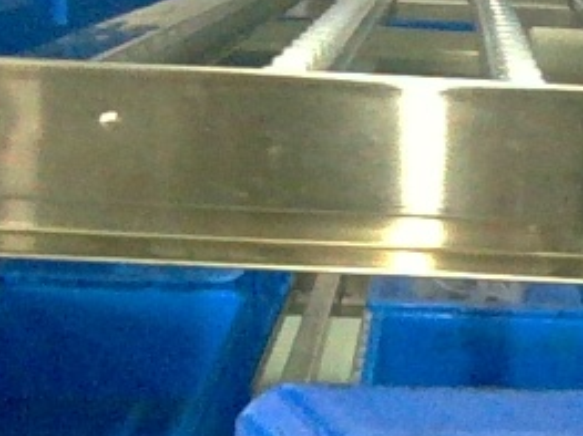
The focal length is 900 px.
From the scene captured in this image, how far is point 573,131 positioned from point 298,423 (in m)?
0.362

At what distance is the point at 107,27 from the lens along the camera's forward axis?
23.54 inches

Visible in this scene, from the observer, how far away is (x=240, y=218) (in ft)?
1.489

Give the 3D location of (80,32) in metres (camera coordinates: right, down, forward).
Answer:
(-0.125, -0.114, 0.588)

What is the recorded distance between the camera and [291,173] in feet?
1.445

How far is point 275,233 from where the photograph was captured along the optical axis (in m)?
0.454

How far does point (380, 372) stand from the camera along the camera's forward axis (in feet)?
3.494

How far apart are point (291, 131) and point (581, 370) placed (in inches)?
29.33

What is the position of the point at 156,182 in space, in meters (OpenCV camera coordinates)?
(-0.063, -0.017, 0.453)

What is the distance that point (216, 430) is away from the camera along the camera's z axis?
2.998 ft

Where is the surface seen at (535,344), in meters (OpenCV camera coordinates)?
(0.293, 0.153, 1.047)

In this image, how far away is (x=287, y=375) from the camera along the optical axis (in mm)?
1185

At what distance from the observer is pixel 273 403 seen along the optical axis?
76 millimetres

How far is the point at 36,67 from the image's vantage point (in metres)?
0.435
